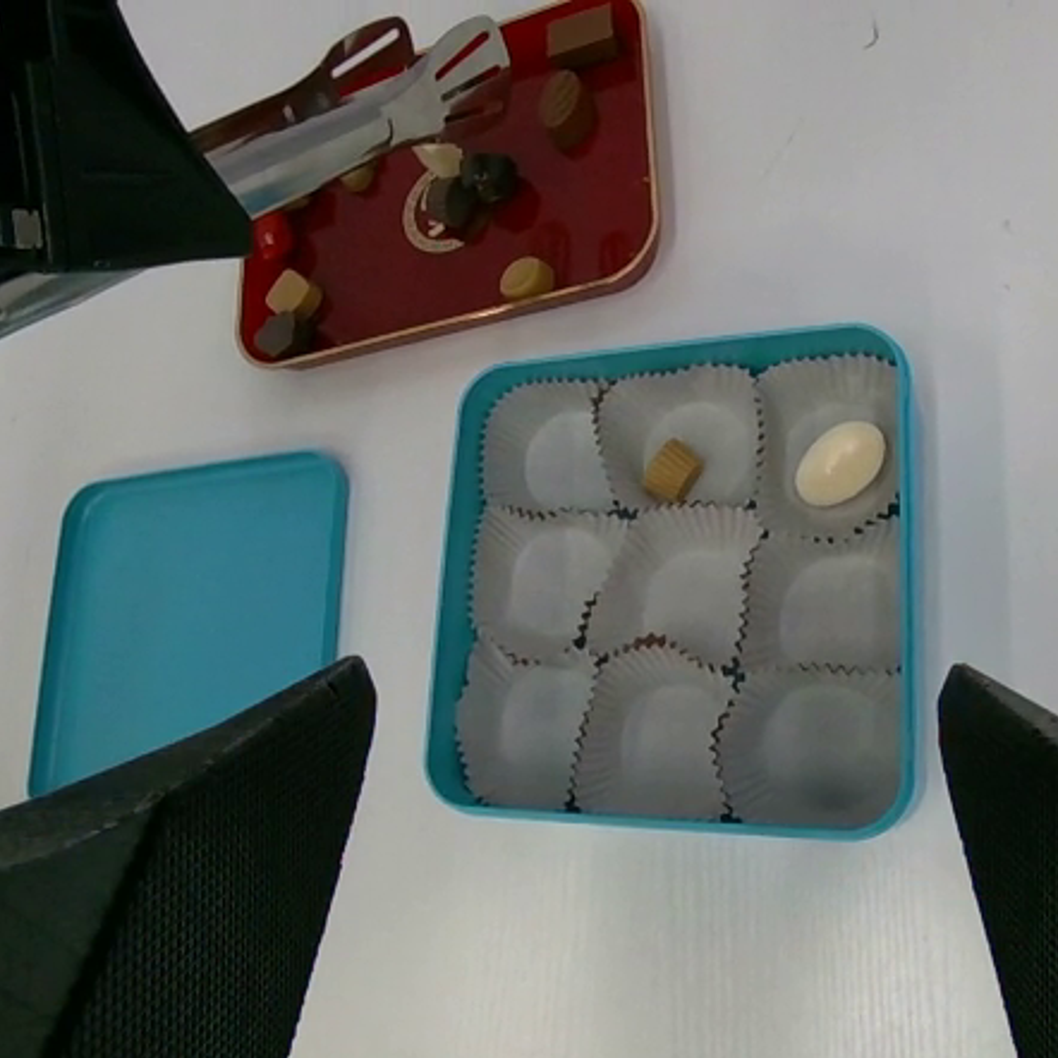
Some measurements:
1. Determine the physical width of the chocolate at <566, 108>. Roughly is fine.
That'd be about 3cm.
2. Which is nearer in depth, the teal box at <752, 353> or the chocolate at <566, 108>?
The teal box sits closer.
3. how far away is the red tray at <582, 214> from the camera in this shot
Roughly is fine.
It's 46cm away.
